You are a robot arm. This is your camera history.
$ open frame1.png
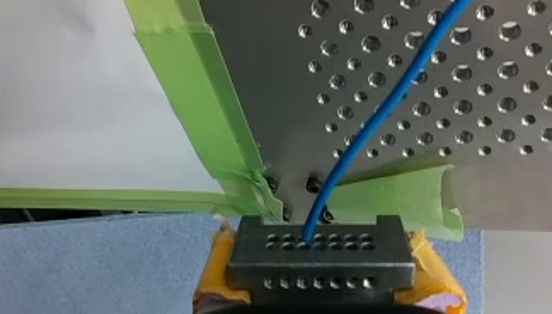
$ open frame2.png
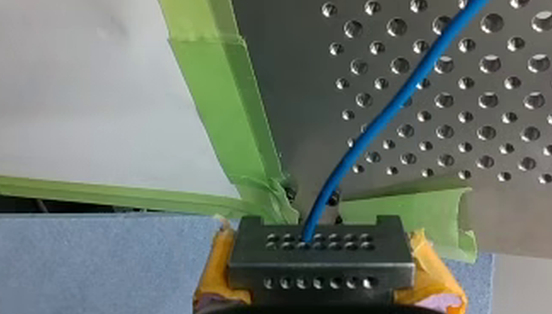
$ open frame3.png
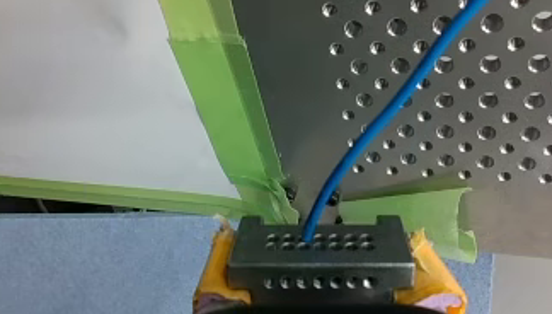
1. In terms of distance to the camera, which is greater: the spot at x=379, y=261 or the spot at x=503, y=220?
The spot at x=503, y=220.
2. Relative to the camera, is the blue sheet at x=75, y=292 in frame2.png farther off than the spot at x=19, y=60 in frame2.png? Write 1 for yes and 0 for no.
1
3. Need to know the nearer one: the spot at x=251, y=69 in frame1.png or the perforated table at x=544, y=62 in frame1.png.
The perforated table at x=544, y=62 in frame1.png.
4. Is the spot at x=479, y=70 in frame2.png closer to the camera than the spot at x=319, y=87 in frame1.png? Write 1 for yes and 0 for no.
1
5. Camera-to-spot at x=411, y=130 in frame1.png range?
27.5 centimeters.
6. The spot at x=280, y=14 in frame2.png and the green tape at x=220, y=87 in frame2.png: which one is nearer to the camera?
The spot at x=280, y=14 in frame2.png.
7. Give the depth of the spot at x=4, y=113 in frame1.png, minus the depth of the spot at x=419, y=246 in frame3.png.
24.7 centimeters.
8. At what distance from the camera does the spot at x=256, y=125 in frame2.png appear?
30.7 centimeters.
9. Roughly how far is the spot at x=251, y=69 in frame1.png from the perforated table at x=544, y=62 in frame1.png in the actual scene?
14.2 centimeters.
